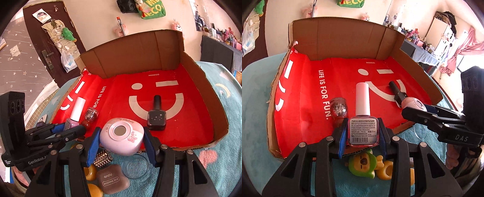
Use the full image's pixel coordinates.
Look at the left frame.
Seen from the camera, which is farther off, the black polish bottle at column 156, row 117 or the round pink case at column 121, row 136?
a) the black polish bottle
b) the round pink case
a)
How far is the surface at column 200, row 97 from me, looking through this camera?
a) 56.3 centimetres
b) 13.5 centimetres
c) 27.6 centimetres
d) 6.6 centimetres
b)
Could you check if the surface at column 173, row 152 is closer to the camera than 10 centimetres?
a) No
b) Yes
b)
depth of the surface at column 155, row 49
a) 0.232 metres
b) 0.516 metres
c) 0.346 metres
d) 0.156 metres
a)
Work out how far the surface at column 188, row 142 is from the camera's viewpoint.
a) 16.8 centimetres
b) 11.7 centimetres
b)
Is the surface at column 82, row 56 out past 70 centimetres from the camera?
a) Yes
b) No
b)
